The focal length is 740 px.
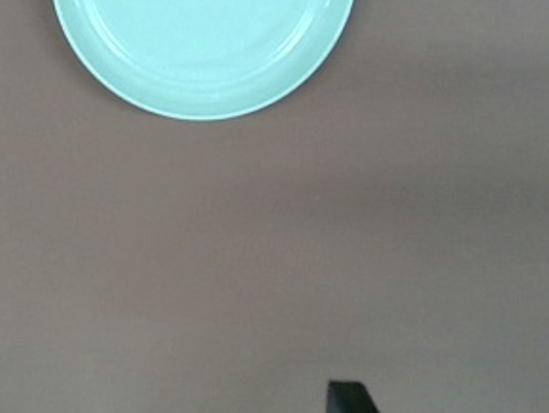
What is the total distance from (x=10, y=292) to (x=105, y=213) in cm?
10.2

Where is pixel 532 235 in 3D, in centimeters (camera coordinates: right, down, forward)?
(19.7, 2.1, 60.5)

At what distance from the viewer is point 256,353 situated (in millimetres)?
615

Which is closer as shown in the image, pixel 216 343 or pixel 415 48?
pixel 415 48

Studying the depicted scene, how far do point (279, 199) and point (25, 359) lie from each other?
24.3 cm

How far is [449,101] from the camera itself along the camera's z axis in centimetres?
54.8

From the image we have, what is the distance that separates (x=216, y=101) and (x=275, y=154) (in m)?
0.067

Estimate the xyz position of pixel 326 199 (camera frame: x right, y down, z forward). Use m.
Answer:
(0.037, -0.006, 0.566)

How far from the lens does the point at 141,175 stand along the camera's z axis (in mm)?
536

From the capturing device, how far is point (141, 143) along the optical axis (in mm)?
525

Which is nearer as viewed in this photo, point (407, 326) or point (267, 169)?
point (267, 169)

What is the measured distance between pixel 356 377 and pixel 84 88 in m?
0.329

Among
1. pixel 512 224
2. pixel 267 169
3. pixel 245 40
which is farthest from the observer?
pixel 512 224

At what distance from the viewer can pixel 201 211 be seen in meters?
0.555

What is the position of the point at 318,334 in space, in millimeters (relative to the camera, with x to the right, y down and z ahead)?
(33, 101, 616)

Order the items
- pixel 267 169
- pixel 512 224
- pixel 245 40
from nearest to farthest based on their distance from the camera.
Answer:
pixel 245 40 → pixel 267 169 → pixel 512 224

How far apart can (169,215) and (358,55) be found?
181 mm

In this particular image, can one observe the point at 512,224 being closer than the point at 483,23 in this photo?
No

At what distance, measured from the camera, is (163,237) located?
559mm

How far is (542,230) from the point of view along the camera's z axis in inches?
23.78

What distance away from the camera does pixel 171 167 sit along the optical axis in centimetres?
53.7

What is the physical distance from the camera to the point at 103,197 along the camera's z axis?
53.8 centimetres

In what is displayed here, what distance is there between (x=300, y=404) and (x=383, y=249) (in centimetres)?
15.6
